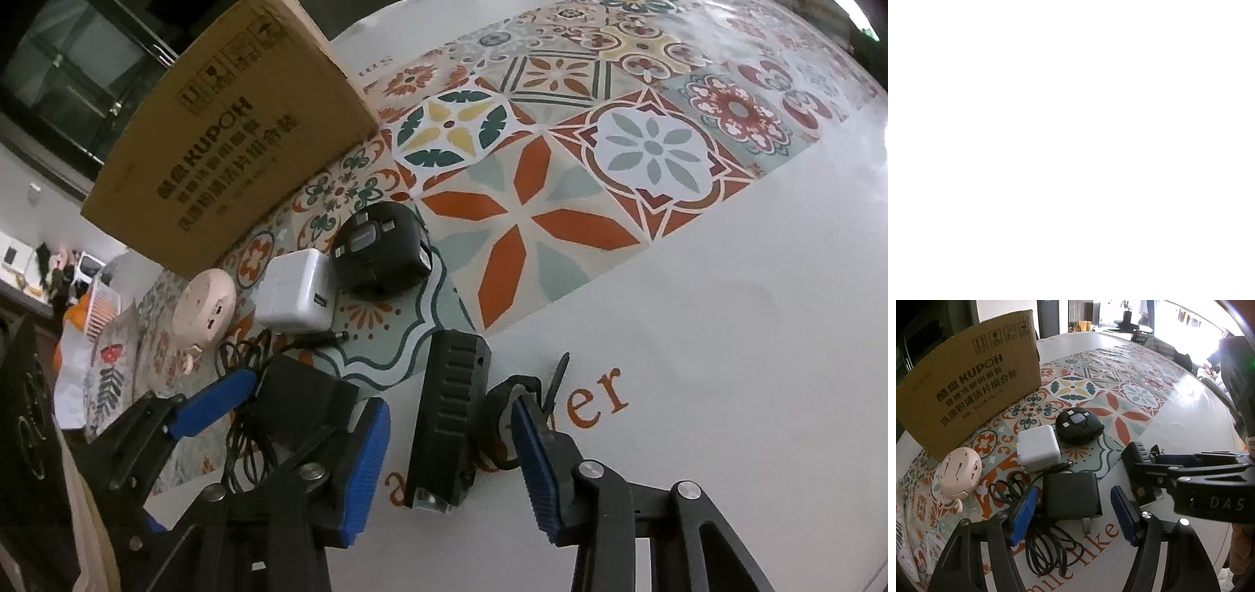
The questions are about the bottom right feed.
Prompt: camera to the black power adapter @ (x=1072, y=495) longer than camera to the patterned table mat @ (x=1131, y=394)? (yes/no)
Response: no

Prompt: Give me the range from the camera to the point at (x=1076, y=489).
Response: 12 centimetres

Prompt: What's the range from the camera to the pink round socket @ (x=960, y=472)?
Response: 11 centimetres

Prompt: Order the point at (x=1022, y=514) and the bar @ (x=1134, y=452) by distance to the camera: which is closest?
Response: the point at (x=1022, y=514)

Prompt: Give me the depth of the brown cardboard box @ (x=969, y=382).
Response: 12 centimetres

